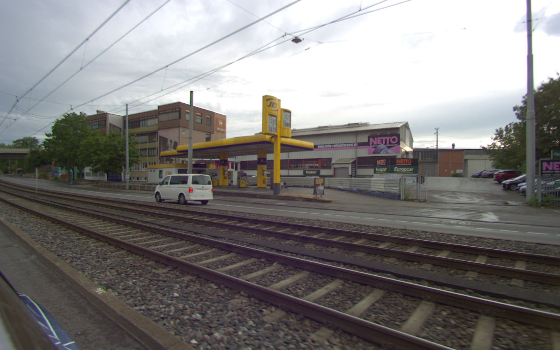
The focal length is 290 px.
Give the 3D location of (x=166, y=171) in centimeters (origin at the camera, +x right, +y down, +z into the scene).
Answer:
(-1796, -38, 4796)

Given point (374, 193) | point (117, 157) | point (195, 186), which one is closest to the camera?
point (195, 186)

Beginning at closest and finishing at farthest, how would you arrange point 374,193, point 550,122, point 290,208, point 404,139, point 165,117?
1. point 290,208
2. point 374,193
3. point 550,122
4. point 404,139
5. point 165,117

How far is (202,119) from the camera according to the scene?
64.1 meters

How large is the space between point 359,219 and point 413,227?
2.95 metres

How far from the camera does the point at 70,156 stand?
59.1 meters

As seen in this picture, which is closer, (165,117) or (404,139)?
(404,139)

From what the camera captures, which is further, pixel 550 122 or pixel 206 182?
pixel 550 122

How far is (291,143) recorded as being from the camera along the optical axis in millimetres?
30720

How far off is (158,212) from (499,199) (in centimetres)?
2604

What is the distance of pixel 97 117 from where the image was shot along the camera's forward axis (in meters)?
70.7

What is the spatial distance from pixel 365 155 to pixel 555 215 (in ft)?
117

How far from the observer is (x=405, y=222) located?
11801 millimetres

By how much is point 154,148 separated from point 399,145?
51349 millimetres

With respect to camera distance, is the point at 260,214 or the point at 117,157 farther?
the point at 117,157

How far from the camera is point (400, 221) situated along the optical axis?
12.2 m

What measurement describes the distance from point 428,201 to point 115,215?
19.6m

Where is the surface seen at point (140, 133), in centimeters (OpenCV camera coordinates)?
(-3210, -927, 6903)

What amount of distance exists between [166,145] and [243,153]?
30.2 metres

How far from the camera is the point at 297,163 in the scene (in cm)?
5530

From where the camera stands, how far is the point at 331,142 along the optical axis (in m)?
51.8

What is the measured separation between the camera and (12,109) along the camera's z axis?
2236 centimetres

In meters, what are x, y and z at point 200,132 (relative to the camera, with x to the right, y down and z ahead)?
(-16.37, -8.85, 63.71)
